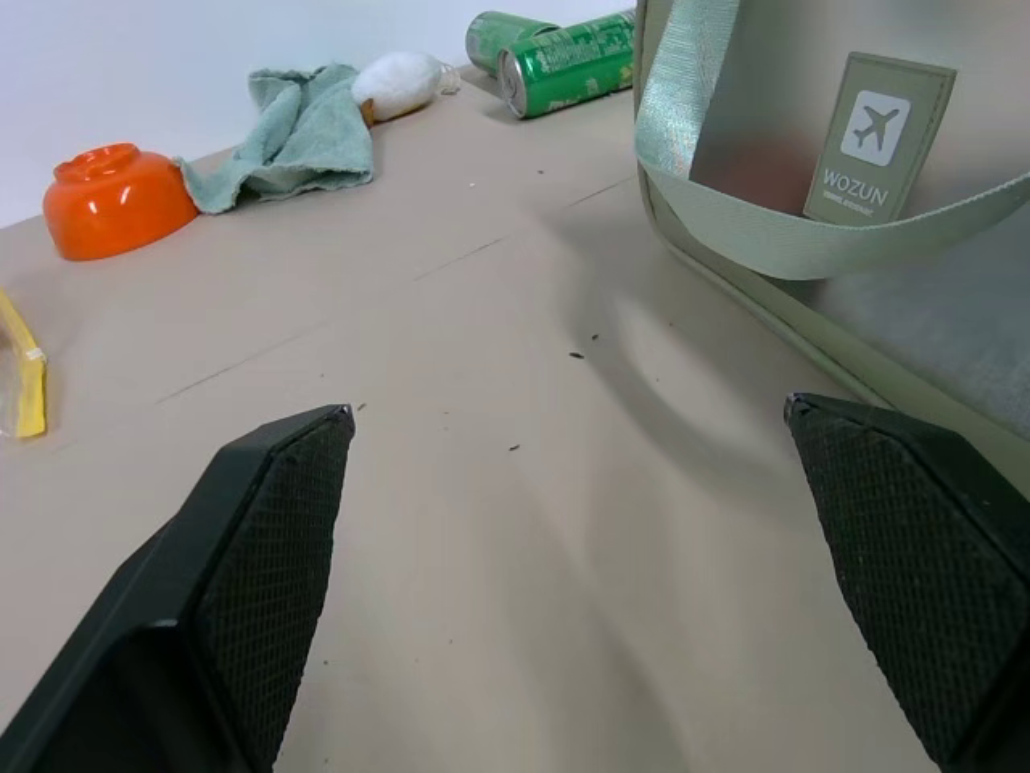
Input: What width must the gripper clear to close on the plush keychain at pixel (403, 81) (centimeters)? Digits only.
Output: 5.1
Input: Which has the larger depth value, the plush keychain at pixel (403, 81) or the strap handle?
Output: plush keychain
